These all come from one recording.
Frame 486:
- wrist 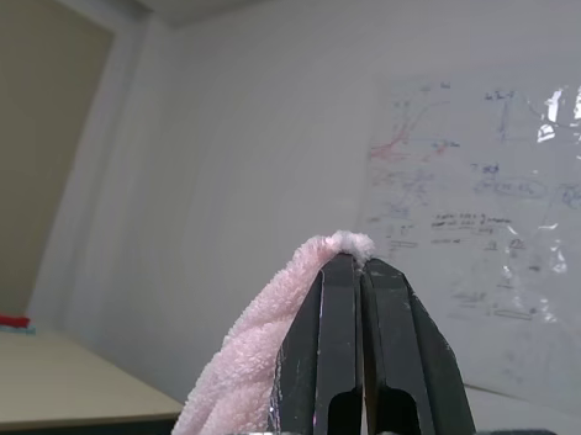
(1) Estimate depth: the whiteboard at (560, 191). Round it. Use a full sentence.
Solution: Seen from the camera, the whiteboard at (560, 191) lies at a depth of 1.2 metres.
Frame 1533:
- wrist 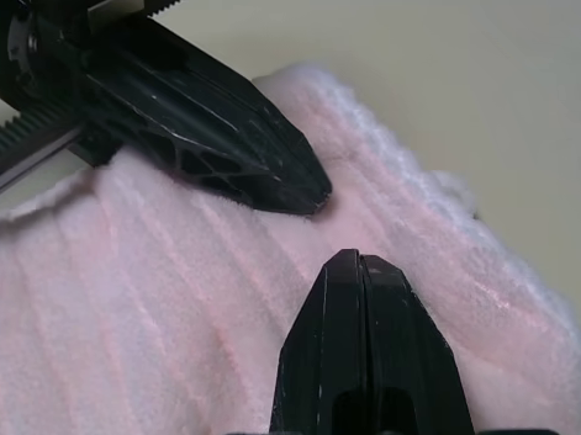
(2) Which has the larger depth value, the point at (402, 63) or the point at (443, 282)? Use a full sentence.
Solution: Given the point at (402, 63) and the point at (443, 282), the farther one from the lens is the point at (402, 63).
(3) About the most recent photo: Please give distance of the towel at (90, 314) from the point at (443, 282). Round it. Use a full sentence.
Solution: Taking depth into account, the towel at (90, 314) and the point at (443, 282) are 0.1 metres apart.
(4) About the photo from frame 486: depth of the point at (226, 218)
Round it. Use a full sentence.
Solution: Looking through the camera, the point at (226, 218) is about 2.1 metres away.
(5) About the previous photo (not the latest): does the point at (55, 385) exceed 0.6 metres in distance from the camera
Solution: Yes
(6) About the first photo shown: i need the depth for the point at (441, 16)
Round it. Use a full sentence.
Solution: The image puts the point at (441, 16) at a depth of 1.6 metres.
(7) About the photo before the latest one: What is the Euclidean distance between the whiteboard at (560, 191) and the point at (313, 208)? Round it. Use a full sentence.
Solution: The actual distance between the whiteboard at (560, 191) and the point at (313, 208) is close to 0.8 metres.
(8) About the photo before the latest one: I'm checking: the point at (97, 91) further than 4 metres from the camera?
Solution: No
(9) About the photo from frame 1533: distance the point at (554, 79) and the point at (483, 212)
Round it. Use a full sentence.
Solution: As the crow flies, the point at (554, 79) to the point at (483, 212) is 0.1 metres.
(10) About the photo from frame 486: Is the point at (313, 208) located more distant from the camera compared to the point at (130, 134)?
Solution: No
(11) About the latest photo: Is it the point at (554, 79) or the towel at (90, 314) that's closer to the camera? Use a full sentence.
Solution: Depth-wise, of the point at (554, 79) and the towel at (90, 314), the nearer is the towel at (90, 314).
